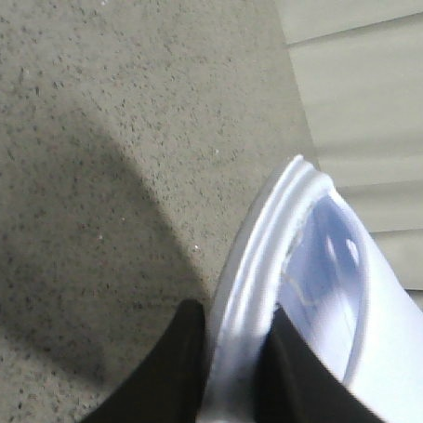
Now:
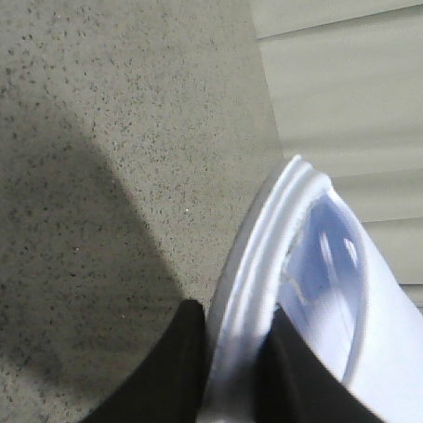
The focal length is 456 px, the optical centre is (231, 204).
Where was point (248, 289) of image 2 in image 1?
moved
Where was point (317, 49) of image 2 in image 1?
[351, 53]
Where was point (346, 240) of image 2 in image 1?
moved
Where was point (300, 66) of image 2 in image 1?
[333, 71]
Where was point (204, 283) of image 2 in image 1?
hidden
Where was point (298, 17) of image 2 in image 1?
[330, 19]
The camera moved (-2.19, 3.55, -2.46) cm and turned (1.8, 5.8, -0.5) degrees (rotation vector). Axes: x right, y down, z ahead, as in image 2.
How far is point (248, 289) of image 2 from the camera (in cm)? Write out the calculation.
Match in image 1: it moved, so can't triangulate
Depth ≈ 9.3 cm
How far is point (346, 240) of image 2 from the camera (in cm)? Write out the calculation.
Match in image 1: it moved, so can't triangulate
Depth ≈ 14.0 cm
